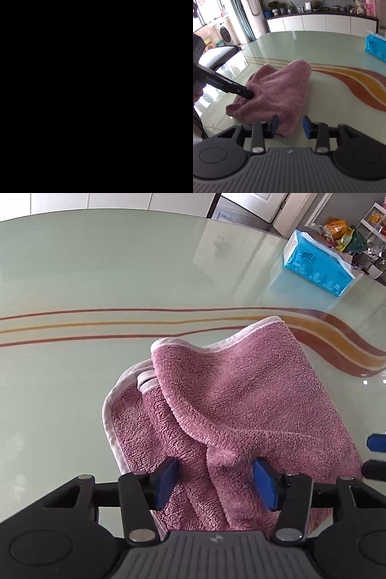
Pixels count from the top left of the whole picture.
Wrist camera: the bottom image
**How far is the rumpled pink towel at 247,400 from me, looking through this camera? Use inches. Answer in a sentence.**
Along the camera's viewing axis, the rumpled pink towel at 247,400 is 6.9 inches out.

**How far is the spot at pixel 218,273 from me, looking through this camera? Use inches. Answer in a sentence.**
Along the camera's viewing axis, the spot at pixel 218,273 is 13.3 inches out.

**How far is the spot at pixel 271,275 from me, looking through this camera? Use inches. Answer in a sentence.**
Along the camera's viewing axis, the spot at pixel 271,275 is 15.1 inches out.

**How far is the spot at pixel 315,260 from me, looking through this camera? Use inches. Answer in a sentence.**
Along the camera's viewing axis, the spot at pixel 315,260 is 14.7 inches out.

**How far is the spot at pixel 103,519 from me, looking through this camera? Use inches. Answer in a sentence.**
Along the camera's viewing axis, the spot at pixel 103,519 is 5.8 inches out.

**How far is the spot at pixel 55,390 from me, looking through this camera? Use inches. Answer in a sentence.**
Along the camera's viewing axis, the spot at pixel 55,390 is 7.4 inches out.

